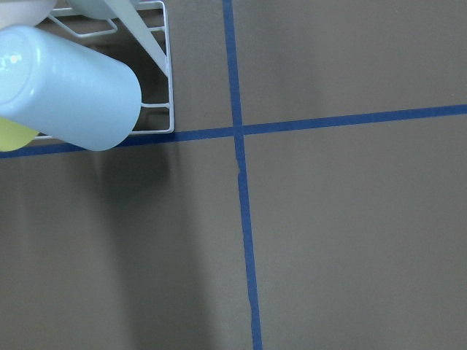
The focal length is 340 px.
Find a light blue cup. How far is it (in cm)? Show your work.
Pixel: (74, 94)
Opposite edges: (46, 133), (80, 45)
Apparent size = √((80 − 46)² + (133 − 45)²) = 94 px
True size ≈ 6.2 cm
Distance = focal length × true size ÷ apparent size = 340 × 6.2 ÷ 94 = 22.4 cm
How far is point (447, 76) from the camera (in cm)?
34.7
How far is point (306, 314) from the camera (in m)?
0.355
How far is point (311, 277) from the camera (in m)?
0.355
